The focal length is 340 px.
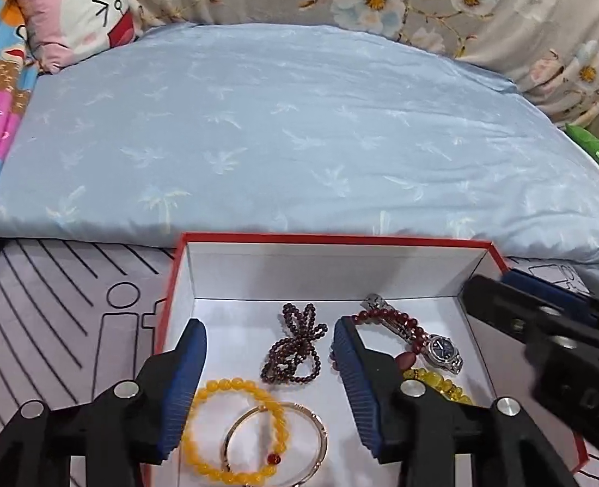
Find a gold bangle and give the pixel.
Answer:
[312,455]

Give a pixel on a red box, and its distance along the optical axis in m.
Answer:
(322, 241), 0.212 m

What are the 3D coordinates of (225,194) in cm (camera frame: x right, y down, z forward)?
(-6.1, -4.0, 27.0)

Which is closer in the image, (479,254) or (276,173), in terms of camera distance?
(479,254)

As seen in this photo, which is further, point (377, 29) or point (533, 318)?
point (377, 29)

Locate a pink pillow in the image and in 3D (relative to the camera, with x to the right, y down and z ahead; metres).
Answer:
[71,9], at (-0.463, -0.494, 0.448)

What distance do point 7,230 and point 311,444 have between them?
0.985 ft

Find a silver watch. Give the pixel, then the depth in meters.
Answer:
(441, 351), 0.223 meters

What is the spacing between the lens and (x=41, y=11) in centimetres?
40.0

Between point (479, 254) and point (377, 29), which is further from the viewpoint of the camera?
point (377, 29)

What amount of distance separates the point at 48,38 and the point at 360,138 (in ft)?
2.14

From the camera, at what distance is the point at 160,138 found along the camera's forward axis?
0.32m

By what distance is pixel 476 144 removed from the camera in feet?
1.52

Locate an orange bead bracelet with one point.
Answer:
(208, 434)

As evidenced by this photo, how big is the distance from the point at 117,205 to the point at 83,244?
5.3 cm

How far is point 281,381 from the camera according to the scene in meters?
0.20

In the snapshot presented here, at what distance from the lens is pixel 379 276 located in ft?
0.78

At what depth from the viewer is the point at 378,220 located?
27.4 cm

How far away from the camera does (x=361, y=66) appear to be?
2.218 feet

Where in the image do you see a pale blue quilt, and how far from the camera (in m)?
[295, 139], 0.357 m

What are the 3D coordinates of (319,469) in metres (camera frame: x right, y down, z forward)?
(0.015, 0.130, 0.161)

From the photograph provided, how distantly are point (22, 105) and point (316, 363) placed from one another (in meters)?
0.52

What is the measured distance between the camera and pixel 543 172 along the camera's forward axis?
1.513 feet
